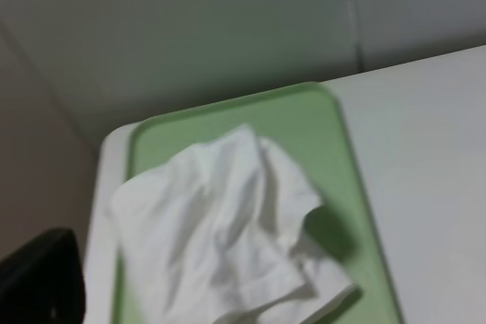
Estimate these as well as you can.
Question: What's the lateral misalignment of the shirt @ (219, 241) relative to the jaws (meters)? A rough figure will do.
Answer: 0.06 m left.

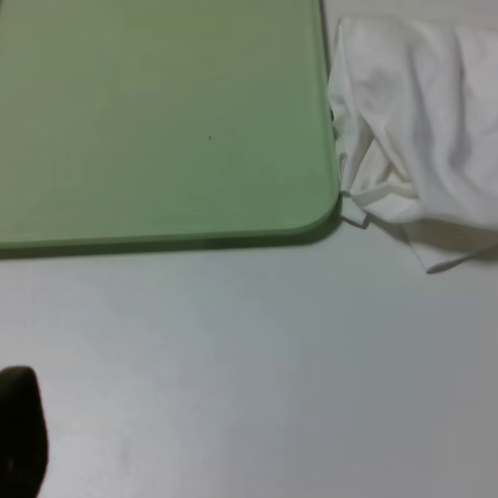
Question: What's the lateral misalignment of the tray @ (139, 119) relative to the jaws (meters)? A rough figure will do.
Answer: 0.09 m left.

